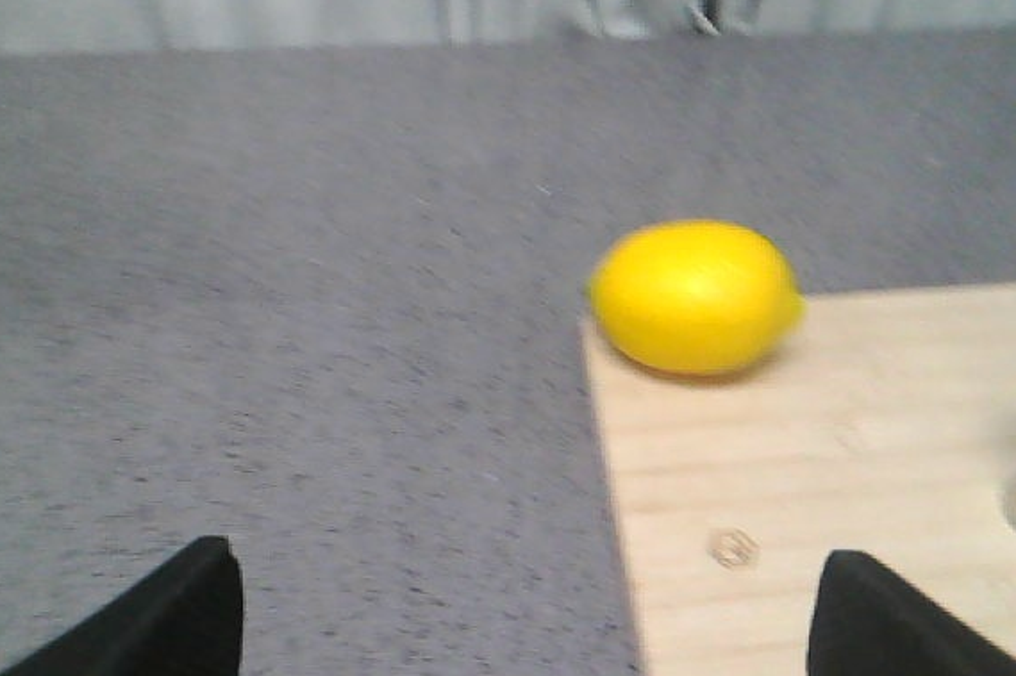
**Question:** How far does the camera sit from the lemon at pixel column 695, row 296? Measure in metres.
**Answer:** The camera is 0.35 metres from the lemon at pixel column 695, row 296.

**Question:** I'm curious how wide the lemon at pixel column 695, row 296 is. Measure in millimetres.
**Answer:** I'd put it at 88 millimetres.

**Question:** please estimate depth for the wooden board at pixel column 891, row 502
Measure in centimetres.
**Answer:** That's 35 centimetres.

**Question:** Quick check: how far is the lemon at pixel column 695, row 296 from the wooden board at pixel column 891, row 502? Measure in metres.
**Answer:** About 0.11 metres, straight-line.

